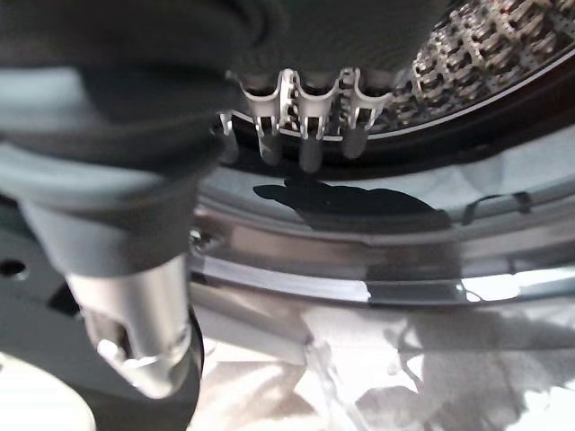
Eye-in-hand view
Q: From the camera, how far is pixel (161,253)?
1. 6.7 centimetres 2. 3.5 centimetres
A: 1. 6.7 centimetres
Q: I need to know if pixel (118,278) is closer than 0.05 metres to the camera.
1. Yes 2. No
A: 2. No
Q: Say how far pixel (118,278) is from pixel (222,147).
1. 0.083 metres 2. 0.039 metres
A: 2. 0.039 metres
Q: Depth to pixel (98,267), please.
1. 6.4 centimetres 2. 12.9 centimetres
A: 1. 6.4 centimetres
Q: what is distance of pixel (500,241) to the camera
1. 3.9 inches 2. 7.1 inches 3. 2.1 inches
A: 2. 7.1 inches
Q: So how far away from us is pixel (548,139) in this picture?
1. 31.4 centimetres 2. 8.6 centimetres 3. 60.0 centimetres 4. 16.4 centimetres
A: 4. 16.4 centimetres
